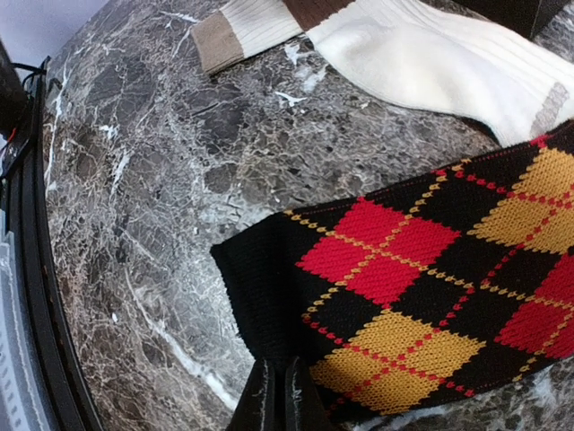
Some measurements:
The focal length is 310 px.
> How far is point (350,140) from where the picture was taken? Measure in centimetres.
12.2 centimetres
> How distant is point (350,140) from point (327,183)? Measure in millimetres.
21 millimetres
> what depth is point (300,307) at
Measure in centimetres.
10.0 centimetres
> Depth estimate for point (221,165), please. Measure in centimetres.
14.2 centimetres
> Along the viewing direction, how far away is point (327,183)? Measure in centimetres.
11.9 centimetres
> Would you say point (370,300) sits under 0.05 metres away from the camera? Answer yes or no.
No
